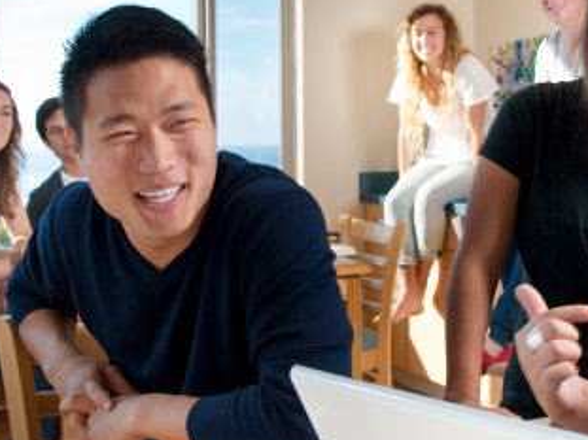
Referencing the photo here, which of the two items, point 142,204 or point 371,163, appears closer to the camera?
point 142,204

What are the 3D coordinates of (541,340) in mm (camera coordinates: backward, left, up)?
(-1110, -258, -126)

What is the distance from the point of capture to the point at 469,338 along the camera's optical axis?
171cm

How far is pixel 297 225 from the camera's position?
4.62 ft

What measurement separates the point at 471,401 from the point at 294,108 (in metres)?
4.12

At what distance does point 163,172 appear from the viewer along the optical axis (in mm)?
1364

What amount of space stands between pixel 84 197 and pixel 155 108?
30 centimetres

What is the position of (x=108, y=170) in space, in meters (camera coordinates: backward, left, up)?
(-1.38, 0.23, 0.06)

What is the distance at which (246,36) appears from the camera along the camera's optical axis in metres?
5.68

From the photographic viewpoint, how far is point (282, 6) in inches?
225

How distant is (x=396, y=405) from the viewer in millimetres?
737

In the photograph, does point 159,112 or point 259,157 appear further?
point 259,157

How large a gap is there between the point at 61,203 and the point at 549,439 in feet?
3.81

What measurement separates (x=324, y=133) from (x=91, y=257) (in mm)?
4169

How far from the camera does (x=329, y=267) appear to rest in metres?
1.43

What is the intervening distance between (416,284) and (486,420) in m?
4.17

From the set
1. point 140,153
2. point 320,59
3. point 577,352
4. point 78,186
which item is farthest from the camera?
point 320,59

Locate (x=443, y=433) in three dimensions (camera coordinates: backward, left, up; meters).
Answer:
(-0.70, -0.10, -0.14)

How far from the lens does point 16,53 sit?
17.1ft

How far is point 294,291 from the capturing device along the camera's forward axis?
1371 mm

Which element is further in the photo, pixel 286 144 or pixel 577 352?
pixel 286 144

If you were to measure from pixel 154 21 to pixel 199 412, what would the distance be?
0.50 m

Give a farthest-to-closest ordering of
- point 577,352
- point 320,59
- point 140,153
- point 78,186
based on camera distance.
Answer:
point 320,59 → point 78,186 → point 140,153 → point 577,352
